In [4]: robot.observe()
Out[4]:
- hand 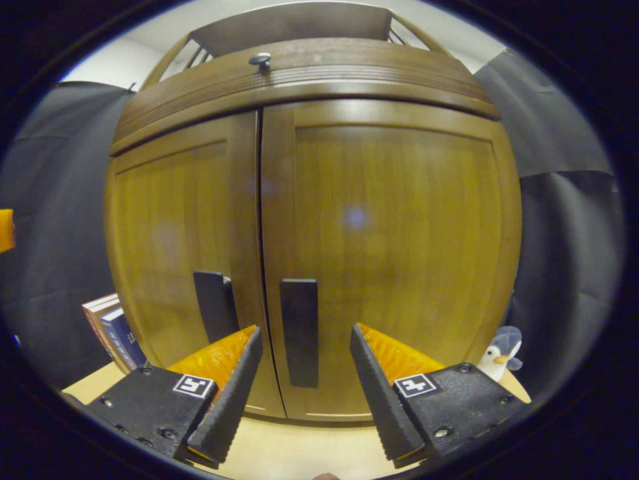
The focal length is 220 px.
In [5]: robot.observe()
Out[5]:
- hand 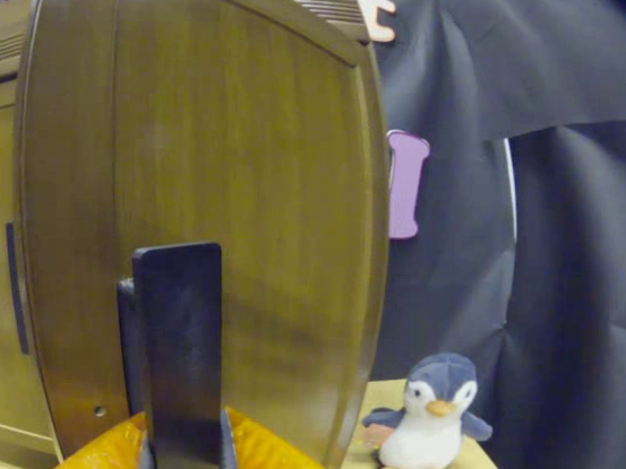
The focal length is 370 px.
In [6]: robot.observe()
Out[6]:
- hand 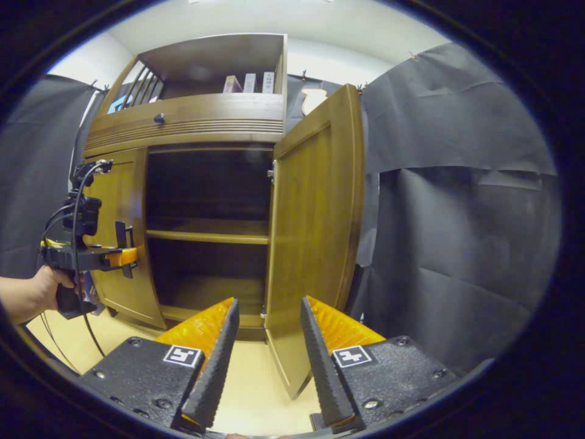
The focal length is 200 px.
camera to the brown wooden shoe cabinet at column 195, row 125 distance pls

about 33.8 cm

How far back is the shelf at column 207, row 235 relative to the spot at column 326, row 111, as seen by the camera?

about 25.3 cm

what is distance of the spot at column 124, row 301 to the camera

about 35.6 cm

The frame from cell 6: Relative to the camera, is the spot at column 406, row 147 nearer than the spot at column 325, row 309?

nope

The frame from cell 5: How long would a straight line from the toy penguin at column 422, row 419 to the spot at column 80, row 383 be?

about 45.7 cm

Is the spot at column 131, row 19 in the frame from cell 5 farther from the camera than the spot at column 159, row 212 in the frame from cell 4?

nope

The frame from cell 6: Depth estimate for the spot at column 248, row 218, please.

about 70.2 cm

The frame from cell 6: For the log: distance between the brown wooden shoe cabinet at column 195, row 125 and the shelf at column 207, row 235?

about 28.2 cm

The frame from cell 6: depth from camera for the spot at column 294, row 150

about 26.2 cm

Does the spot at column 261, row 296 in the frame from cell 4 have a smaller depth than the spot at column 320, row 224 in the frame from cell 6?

nope

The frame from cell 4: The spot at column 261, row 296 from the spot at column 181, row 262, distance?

about 10.5 cm

